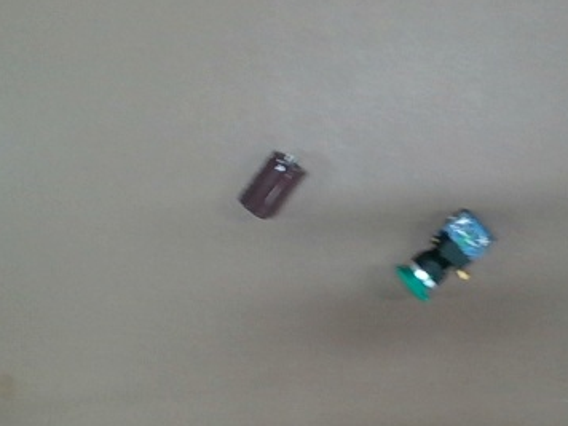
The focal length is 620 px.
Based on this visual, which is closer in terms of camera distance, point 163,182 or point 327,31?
point 327,31

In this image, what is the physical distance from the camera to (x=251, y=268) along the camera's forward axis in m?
0.539

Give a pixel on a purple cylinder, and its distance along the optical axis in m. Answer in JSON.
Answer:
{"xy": [272, 184], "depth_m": 0.503}

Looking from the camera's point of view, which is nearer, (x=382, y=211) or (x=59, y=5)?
(x=382, y=211)

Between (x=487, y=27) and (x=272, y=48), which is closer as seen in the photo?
(x=487, y=27)

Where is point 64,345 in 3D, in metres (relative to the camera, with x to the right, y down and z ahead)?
(-0.196, 0.120, 0.581)

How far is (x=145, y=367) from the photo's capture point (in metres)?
0.568

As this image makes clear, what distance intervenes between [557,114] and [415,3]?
5.68 inches

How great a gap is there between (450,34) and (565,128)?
4.71 inches

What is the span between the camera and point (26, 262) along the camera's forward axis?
57.9 centimetres

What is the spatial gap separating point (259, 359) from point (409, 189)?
0.653 feet

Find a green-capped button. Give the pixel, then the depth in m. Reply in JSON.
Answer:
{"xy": [439, 256], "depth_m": 0.485}

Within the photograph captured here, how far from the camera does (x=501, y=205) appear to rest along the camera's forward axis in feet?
1.612

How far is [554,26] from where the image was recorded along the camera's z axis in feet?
1.536

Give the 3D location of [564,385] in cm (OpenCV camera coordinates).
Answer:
(23.8, 14.7, 49.8)

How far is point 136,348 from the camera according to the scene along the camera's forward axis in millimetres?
568

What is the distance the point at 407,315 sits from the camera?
51.7 cm

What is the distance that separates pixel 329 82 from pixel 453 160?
0.120 meters

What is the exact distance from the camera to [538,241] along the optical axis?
19.25 inches
